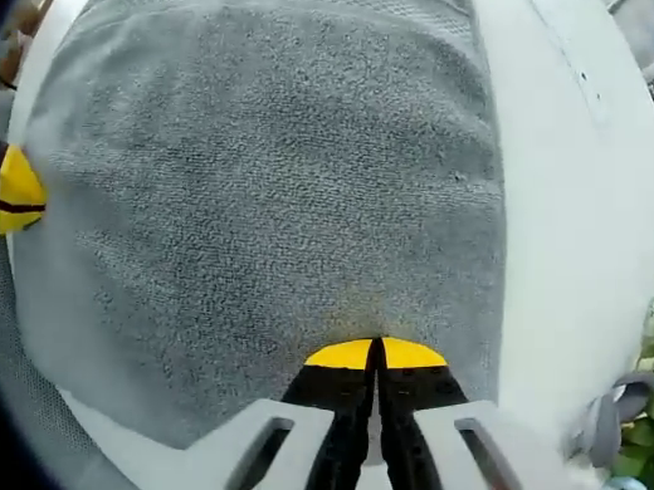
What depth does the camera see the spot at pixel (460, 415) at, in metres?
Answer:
0.054 metres.
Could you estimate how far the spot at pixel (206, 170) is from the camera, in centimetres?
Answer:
Maybe 10.4 centimetres.
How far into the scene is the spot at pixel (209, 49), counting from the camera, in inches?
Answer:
Estimated at 3.9 inches.
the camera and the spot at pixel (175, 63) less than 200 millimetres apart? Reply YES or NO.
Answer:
YES
